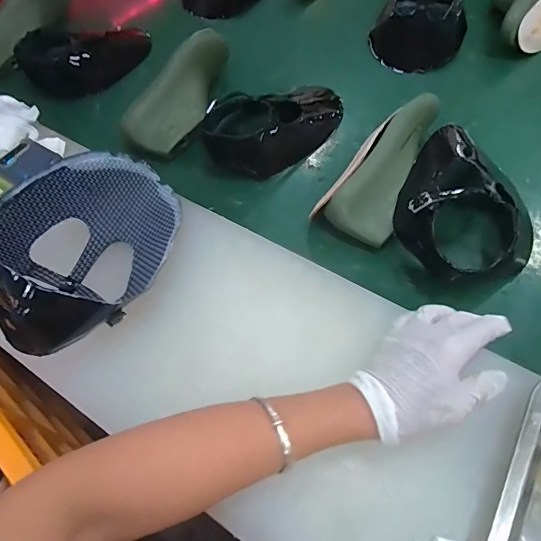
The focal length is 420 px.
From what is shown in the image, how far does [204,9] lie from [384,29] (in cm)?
36.4

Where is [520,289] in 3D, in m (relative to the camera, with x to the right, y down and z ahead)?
(0.284, 0.022, 0.474)

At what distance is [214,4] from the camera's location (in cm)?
83.4

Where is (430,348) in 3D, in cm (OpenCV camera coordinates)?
(12.0, 5.8, 31.2)

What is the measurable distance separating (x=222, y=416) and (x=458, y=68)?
2.193ft

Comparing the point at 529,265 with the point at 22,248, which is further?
the point at 529,265

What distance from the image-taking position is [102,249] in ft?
1.481

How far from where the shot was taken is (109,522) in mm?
244

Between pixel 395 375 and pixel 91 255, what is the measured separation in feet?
1.083

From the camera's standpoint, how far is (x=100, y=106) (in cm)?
70.3

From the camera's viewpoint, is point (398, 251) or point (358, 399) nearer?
point (358, 399)

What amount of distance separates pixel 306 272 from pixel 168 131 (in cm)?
30.6

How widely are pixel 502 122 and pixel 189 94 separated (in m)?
0.457

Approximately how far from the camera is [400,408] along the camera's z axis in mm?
296

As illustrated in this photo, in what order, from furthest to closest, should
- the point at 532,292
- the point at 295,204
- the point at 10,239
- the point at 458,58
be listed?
the point at 458,58 > the point at 295,204 > the point at 532,292 > the point at 10,239

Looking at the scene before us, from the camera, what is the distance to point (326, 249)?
51.7cm

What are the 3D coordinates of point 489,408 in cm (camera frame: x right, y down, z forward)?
(17.8, 11.3, 34.0)

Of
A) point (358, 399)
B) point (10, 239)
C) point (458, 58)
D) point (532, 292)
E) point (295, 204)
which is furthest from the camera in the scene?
point (458, 58)

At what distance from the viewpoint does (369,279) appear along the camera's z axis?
1.618 ft

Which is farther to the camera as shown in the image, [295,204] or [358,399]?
[295,204]

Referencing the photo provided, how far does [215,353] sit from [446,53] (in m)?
0.617

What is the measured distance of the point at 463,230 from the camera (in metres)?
0.519

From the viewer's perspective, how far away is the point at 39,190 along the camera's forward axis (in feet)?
1.358
